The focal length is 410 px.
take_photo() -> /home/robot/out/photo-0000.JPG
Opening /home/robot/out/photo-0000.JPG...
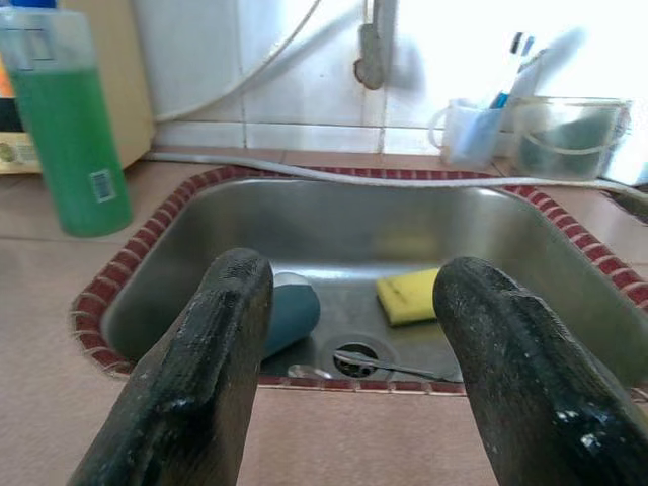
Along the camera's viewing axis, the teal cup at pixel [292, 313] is 0.424 m out.
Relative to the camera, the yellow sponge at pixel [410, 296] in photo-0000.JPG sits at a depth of 0.503 m.
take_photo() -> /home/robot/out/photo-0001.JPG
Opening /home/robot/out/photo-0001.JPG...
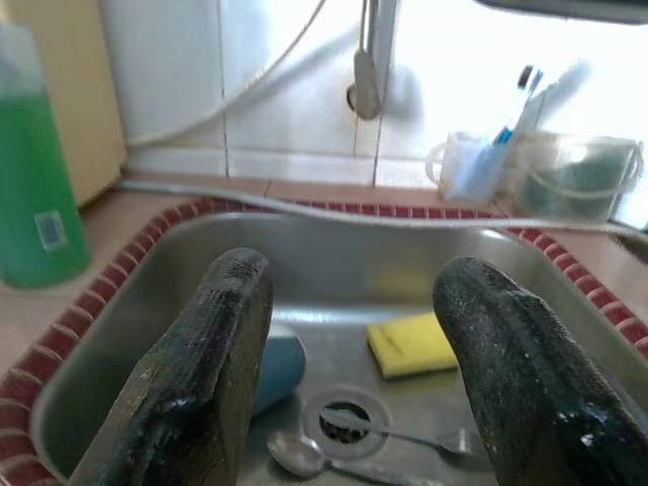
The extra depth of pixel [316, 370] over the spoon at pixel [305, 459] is 0.103 m.
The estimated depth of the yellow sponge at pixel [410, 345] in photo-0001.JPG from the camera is 0.456 m.
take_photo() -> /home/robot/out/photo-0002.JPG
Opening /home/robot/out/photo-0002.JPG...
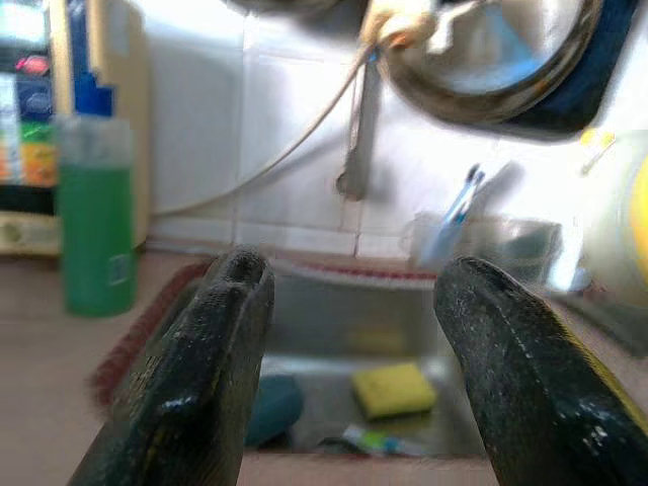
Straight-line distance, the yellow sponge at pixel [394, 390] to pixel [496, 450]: 0.482 m.
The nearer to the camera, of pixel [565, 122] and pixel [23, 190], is pixel [23, 190].
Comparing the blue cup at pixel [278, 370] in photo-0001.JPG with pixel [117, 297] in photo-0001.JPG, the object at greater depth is the blue cup at pixel [278, 370] in photo-0001.JPG.
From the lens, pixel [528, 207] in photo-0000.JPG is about 0.459 m away.
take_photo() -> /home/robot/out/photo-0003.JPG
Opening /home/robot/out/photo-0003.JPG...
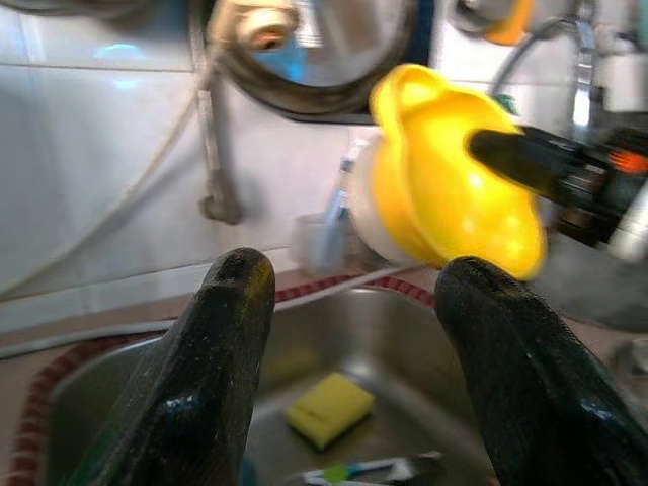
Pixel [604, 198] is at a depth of 0.191 m.
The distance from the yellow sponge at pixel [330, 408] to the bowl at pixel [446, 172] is 0.351 m.
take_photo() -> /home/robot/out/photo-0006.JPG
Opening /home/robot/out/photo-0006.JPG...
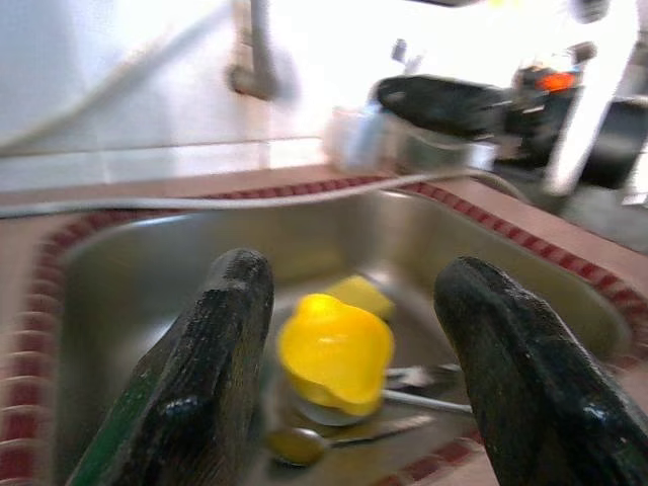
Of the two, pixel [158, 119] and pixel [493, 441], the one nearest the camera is pixel [493, 441].
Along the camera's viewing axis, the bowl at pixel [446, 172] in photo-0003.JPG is 0.258 m out.
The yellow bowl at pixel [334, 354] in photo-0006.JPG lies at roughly 0.382 m from the camera.
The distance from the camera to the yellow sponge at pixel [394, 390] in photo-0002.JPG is 0.527 m.
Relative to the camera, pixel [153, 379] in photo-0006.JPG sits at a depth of 0.059 m.
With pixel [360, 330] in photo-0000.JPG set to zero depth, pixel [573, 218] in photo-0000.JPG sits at -0.078 m.
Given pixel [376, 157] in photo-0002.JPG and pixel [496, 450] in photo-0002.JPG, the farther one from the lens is pixel [376, 157] in photo-0002.JPG.
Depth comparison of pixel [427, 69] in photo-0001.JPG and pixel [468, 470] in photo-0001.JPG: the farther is pixel [427, 69] in photo-0001.JPG.
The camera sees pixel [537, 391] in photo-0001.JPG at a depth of 0.062 m.
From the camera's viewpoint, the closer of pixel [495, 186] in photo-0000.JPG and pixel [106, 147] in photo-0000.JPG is pixel [106, 147] in photo-0000.JPG.
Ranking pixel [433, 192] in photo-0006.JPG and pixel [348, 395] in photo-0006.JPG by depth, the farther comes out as pixel [433, 192] in photo-0006.JPG.
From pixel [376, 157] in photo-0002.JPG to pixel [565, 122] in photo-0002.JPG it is 0.265 m.
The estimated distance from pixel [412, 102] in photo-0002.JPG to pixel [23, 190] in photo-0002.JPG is 0.466 m.
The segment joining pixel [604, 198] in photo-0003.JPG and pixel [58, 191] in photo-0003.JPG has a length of 0.480 m.
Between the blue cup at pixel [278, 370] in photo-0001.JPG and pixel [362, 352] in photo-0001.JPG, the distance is 0.132 m.
